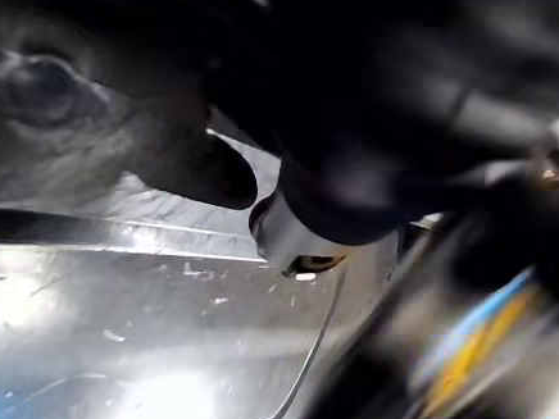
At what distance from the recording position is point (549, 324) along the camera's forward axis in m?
0.061

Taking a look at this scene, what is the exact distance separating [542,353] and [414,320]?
22 millimetres

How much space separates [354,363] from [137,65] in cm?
10.8

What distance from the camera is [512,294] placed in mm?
67

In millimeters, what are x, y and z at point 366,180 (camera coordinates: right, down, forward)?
(16, -5, 69)

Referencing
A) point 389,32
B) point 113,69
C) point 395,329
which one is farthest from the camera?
point 113,69

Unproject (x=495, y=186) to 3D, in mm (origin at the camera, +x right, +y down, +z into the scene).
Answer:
(40, -4, 71)

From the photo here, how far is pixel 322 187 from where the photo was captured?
75 mm

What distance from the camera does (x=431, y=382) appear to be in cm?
7.2

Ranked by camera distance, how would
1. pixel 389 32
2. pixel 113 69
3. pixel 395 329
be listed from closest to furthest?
pixel 389 32 → pixel 395 329 → pixel 113 69

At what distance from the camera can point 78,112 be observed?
13.6 cm

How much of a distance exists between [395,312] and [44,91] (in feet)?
0.407

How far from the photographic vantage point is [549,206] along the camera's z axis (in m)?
0.062

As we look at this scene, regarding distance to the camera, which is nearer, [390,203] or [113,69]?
[390,203]

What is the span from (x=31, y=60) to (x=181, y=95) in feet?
0.141

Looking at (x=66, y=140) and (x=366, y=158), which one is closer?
(x=366, y=158)

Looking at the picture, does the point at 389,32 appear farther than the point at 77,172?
No

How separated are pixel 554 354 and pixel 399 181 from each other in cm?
3.8

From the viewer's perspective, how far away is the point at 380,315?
0.291 feet

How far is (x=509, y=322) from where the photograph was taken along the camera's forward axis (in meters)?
0.069

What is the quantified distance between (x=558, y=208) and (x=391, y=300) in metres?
0.038

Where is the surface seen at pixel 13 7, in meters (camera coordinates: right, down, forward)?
(-0.071, -0.054, 0.111)

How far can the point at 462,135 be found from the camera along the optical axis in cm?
6.4
